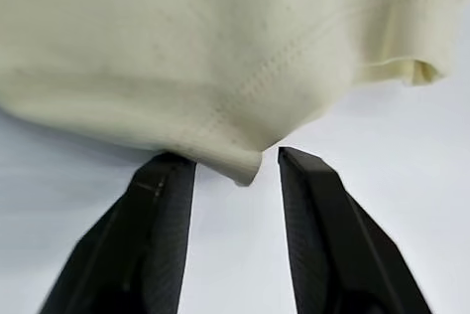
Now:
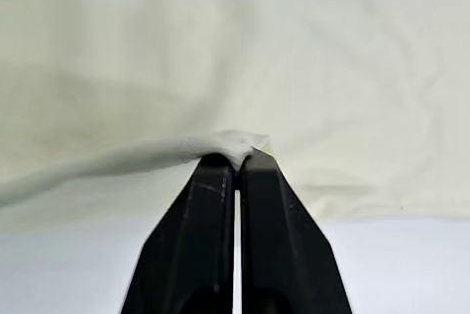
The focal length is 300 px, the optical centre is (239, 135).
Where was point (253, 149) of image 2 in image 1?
moved
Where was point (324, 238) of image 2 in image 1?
on the gripper
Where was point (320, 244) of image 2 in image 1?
on the gripper
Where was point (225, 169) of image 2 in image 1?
on the gripper
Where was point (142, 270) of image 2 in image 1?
on the gripper
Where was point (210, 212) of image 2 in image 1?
on the gripper
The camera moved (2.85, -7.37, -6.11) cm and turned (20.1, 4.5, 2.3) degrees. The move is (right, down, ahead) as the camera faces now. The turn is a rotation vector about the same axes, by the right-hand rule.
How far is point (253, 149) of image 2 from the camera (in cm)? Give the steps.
Match in image 1: it moved, so can't triangulate
Estimated depth ≈ 9.2 cm
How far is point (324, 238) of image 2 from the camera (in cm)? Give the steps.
Match in image 1: it moves with the camera, so can't triangulate
Estimated depth ≈ 6.4 cm
